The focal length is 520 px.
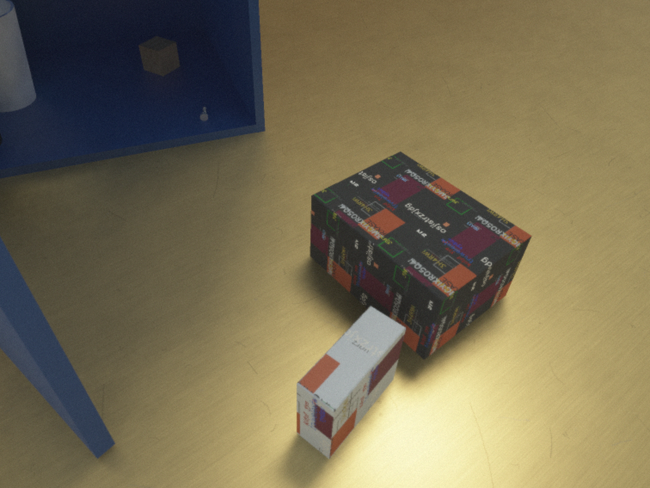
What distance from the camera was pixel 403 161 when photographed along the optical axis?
0.482 m

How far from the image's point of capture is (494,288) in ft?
1.423

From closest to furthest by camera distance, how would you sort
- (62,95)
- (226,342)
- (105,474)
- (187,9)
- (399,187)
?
(105,474)
(226,342)
(399,187)
(62,95)
(187,9)

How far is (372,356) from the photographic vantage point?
339 mm

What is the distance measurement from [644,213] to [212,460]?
0.499m

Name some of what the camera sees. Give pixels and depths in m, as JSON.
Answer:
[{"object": "box", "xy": [347, 380], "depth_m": 0.325}, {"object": "cup", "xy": [2, 54], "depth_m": 0.589}, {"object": "cube", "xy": [159, 55], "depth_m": 0.694}]

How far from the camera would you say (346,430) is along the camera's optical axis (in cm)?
35.8

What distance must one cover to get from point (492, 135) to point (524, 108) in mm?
92

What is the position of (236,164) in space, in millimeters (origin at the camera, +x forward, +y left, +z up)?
(595, 101, 90)

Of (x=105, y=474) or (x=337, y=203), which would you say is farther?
(x=337, y=203)

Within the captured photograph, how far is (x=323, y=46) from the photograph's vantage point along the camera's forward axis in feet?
2.708

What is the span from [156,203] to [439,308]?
32.1cm

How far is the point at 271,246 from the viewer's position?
0.503m

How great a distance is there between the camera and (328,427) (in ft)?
1.080

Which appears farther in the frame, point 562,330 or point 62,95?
point 62,95

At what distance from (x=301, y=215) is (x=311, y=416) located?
0.805 ft

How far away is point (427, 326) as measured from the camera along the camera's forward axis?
0.393 meters

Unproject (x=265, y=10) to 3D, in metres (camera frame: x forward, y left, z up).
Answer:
(0.919, 0.105, 0.411)
